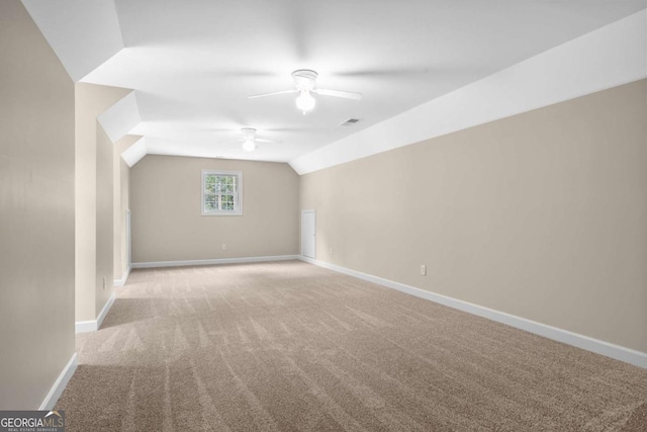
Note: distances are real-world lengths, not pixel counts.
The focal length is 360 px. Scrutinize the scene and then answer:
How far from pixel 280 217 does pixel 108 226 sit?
222 inches

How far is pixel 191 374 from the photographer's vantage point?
293 cm

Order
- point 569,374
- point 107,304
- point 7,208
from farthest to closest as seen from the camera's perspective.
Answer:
point 107,304 > point 569,374 > point 7,208

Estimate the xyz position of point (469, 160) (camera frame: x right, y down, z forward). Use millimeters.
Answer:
(1932, -735, 4773)

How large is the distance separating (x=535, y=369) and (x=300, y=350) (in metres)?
2.02

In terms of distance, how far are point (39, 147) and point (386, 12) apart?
101 inches

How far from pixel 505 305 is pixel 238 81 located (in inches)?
160

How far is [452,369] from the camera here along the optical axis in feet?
9.85

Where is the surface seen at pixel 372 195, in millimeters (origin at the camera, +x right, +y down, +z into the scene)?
(943, -389, 6941)

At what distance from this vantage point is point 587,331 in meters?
3.40

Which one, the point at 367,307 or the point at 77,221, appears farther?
the point at 367,307

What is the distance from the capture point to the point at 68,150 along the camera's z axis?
291 cm

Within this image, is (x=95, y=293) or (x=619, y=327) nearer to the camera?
(x=619, y=327)

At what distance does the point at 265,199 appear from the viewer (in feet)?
33.4

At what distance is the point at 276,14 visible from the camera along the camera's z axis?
2.76m

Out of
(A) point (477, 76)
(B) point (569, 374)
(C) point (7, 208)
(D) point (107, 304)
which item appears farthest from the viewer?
(D) point (107, 304)

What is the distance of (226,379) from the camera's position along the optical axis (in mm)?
2836

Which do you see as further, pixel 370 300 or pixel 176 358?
pixel 370 300

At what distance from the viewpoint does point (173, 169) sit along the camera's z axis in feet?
30.2

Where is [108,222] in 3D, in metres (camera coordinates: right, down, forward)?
(-2.96, 0.08, 4.97)

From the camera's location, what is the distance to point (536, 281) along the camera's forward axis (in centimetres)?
388

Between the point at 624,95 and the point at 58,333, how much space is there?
4967 millimetres

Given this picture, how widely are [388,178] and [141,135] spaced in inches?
183
